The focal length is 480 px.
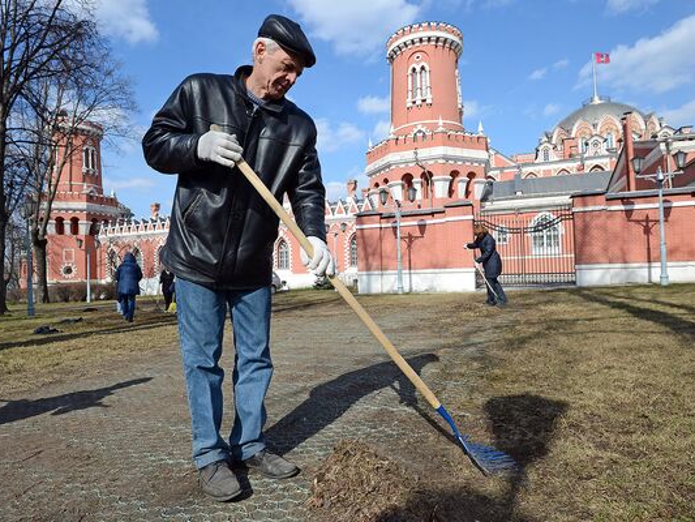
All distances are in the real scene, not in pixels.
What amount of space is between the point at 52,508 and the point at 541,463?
224 cm

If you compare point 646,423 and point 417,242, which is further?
point 417,242

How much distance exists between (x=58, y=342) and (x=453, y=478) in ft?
26.8

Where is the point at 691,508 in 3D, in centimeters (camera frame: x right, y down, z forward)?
(135, 97, 185)

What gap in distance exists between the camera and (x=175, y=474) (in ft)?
7.78

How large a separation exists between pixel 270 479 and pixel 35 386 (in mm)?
3702

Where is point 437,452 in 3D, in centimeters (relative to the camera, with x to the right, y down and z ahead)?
(48, 102, 253)

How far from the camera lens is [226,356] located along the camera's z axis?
592cm

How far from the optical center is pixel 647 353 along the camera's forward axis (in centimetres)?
471

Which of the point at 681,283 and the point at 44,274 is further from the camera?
the point at 44,274

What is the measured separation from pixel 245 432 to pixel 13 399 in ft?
9.98

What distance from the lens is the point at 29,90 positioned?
16261 millimetres

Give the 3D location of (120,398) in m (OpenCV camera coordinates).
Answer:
(-1.91, 1.16, 4.04)

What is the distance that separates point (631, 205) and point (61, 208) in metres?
47.7

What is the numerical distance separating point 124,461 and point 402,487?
1534 millimetres

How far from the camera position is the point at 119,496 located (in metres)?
2.15

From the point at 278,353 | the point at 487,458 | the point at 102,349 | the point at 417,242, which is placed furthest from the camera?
the point at 417,242

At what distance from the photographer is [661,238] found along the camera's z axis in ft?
49.6

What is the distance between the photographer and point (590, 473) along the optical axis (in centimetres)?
220

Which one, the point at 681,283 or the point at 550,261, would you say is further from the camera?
the point at 550,261

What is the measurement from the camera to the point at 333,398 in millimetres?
3683

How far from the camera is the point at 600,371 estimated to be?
4090 mm

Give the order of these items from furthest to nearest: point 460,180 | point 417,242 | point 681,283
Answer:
point 460,180, point 417,242, point 681,283
